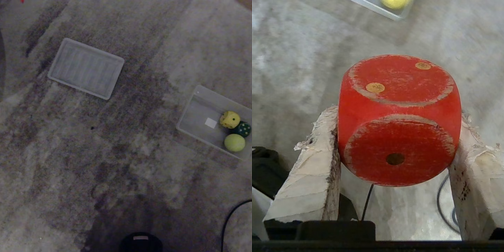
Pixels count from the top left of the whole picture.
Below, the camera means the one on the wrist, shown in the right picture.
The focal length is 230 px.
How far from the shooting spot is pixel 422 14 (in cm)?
49.5

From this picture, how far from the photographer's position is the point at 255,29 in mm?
517

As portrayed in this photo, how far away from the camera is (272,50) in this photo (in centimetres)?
52.4

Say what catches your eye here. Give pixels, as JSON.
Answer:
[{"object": "red die", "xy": [399, 119]}]

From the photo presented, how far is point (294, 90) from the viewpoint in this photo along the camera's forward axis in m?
0.540

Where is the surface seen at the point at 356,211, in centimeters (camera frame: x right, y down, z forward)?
(-5.7, 21.9, 57.7)

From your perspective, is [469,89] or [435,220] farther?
[435,220]

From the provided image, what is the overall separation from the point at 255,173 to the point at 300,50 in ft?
1.020

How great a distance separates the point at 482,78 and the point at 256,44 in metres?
0.533

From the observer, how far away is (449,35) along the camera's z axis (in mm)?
501

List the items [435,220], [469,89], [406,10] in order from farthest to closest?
[435,220] > [469,89] > [406,10]

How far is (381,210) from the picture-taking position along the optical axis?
1.979 feet

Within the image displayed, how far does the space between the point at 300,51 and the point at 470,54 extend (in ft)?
1.284

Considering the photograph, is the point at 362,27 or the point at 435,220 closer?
the point at 362,27

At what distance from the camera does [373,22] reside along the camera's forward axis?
1.652ft

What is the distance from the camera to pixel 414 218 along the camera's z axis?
0.608 m

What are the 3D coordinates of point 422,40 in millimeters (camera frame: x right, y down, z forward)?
(99, -193, 506)

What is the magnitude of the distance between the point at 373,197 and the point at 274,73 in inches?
15.77
